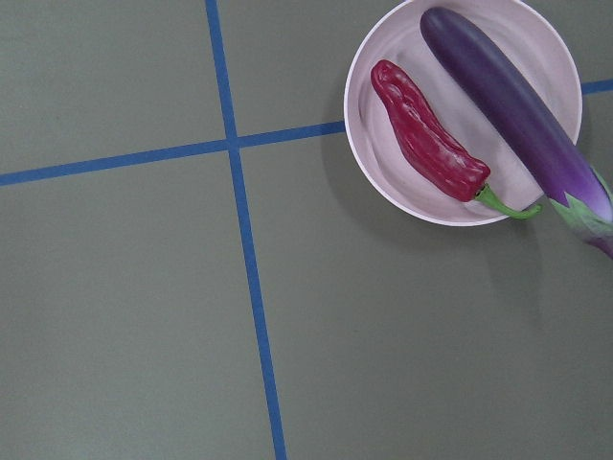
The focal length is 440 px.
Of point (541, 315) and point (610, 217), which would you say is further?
point (541, 315)

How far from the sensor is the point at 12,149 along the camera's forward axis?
40.3cm

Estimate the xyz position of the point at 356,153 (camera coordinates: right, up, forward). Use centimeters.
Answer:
(4.2, 6.5, 37.0)

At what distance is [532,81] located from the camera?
1.284 feet

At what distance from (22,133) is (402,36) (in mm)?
352

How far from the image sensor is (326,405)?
1.330 feet

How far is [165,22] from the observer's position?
15.75 inches

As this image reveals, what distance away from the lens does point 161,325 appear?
1.328 feet

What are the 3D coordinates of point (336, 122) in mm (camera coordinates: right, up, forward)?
(27, 99, 400)

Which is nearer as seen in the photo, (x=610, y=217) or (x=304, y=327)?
(x=610, y=217)

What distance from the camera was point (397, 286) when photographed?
15.85 inches

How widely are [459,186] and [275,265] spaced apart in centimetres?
17.2

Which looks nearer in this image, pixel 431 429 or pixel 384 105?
pixel 384 105

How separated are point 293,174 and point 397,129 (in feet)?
0.325

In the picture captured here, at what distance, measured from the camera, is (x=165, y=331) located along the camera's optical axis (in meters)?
0.405

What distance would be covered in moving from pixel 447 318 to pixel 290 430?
176mm

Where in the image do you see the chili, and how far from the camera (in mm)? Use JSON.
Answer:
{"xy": [426, 133], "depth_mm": 361}

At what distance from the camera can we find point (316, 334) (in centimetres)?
40.4
